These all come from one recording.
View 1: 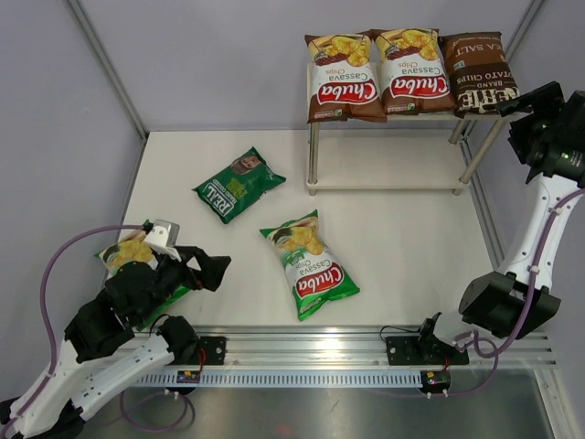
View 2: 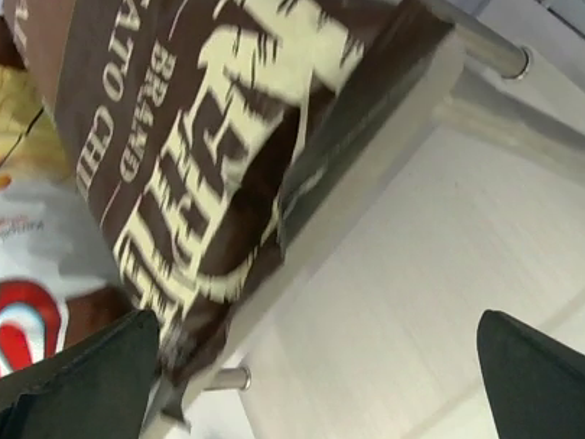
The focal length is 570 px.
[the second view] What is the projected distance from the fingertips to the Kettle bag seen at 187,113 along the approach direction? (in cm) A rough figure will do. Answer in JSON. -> {"result_cm": 7}
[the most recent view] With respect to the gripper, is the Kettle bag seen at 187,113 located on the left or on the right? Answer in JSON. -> {"result": "left"}
